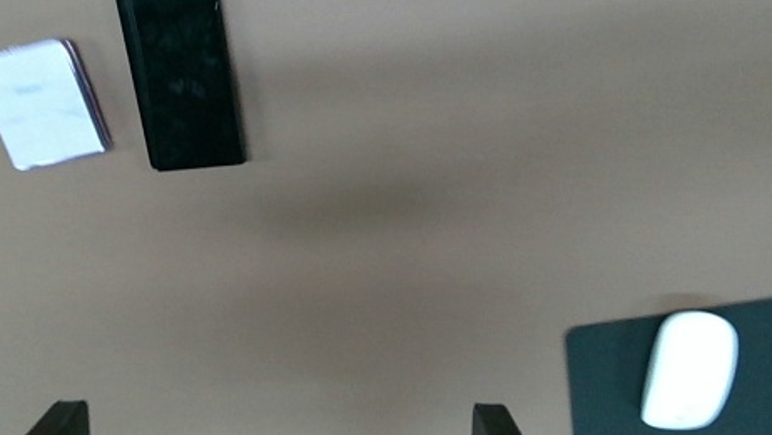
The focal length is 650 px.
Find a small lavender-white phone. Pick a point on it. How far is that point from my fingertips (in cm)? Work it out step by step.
Where the fingertips would meet: at (282, 418), depth ≈ 16.4 cm
Small lavender-white phone: at (39, 102), depth ≈ 46.2 cm
Ahead = object depth - fingertip depth = 46.2 - 16.4 = 29.8 cm
Right of the fingertips ≈ -19.3 cm
Down from the fingertips ≈ -11.2 cm
Straight-line distance = √(ahead² + right² + down²) = √(29.8² + (-19.3)² + (-11.2)²) = 37.2 cm
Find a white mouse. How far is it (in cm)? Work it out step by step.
Location: (689, 370)
Edge pixels: (648, 363), (732, 380)
Apparent span = √((732 - 648)² + (380 - 363)²) = 86 px
Actual span ≈ 6.5 cm
Distance from the camera = focal length · actual span / apparent span = 650 · 6.5 / 86 = 49.1 cm
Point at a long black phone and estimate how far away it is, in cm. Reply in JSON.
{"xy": [177, 57], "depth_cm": 45.5}
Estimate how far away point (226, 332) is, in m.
0.54
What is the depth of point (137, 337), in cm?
54.4
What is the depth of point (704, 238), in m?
0.49
